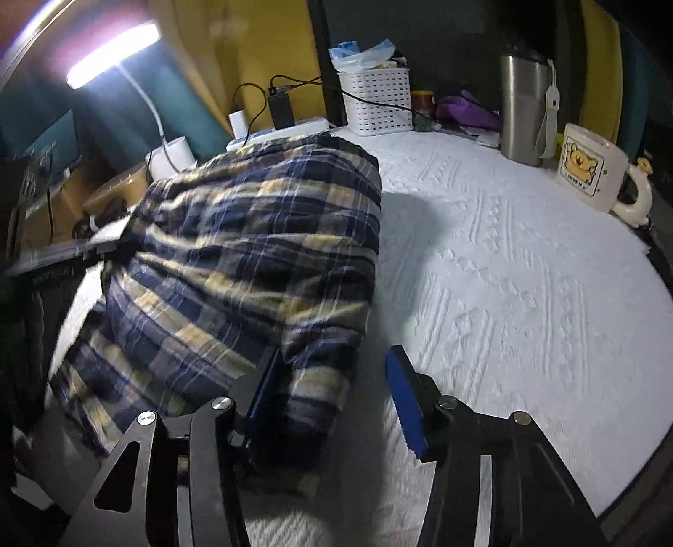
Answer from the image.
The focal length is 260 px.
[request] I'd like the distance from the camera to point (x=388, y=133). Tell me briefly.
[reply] Maybe 14.2 in.
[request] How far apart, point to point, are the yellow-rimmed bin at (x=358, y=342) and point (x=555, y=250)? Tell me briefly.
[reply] I don't see the yellow-rimmed bin anywhere in the frame.
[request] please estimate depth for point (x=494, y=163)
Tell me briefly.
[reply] It's about 10.1 in away.
